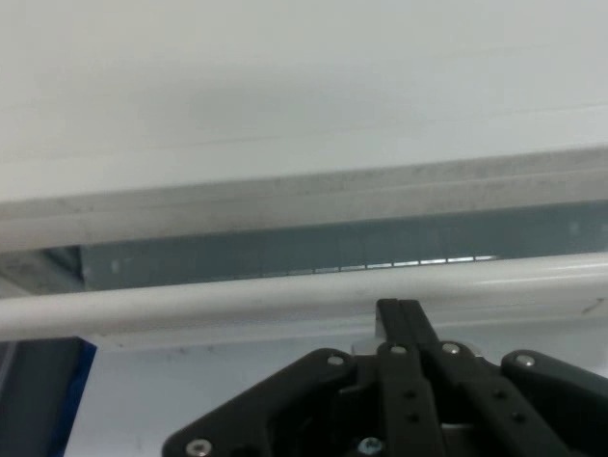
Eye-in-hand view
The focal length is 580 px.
What is the direct line distance between the spot at (175, 399) and the spot at (335, 190), in centimeters?
30.2

Locate a pale handle bar with one point.
(189, 307)

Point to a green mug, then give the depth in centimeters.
Not in the image.

Give me the range from the camera to the spot at (527, 375). I need it in centimeters.
12.9

